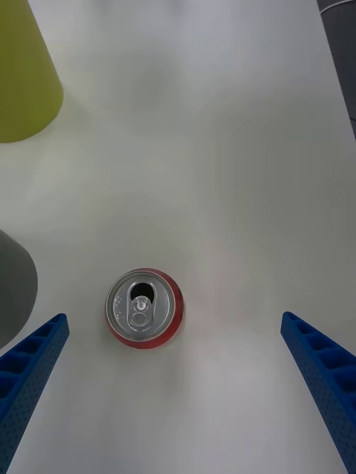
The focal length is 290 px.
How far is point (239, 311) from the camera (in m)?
0.342
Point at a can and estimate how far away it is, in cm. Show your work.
Pixel: (140, 308)
Edge pixels: (144, 268), (144, 348)
Apparent size = 348 - 268 = 80 px
True size ~ 6.3 cm
Distance = focal length * true size / apparent size = 290 * 6.3 / 80 = 22.8 cm
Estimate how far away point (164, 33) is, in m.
0.504
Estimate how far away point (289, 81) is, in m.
0.456
